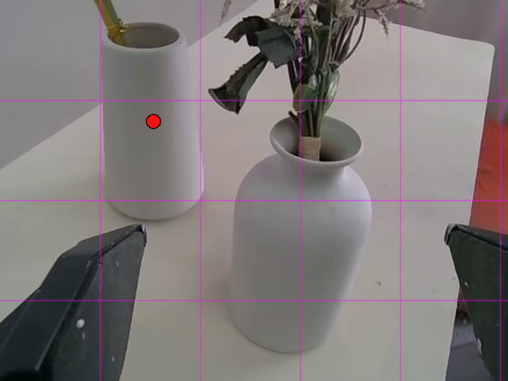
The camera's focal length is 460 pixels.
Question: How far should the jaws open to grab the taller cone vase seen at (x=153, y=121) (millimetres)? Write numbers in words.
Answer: Sixty-six millimetres

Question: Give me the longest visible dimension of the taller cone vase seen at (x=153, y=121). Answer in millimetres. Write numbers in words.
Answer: One hundred forty-six millimetres

